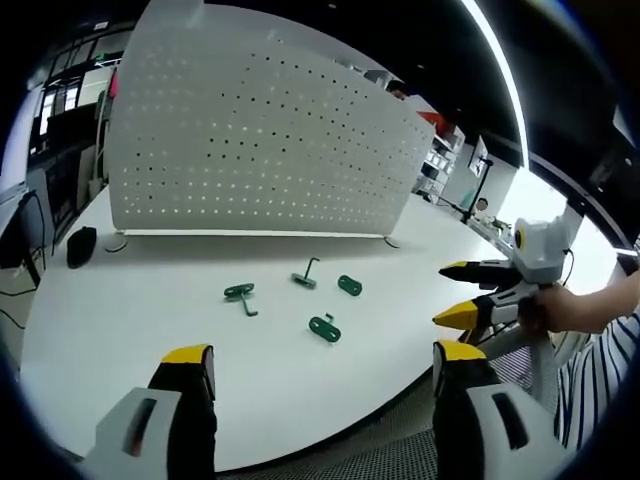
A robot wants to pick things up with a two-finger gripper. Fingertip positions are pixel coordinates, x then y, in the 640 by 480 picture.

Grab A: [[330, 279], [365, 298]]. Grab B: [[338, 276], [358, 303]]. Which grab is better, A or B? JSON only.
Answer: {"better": "A", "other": "slips"}

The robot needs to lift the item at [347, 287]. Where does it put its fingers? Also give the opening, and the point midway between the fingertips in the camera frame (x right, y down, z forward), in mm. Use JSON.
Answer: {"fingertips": [[332, 280], [364, 297]], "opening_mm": 62, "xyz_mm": [45, 73, 361]}

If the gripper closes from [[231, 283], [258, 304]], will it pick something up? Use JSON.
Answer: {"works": true}

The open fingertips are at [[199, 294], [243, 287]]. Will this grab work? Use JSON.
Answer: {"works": false, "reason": "slips"}

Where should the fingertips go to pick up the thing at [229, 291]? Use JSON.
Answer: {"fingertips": [[217, 298], [259, 288]]}

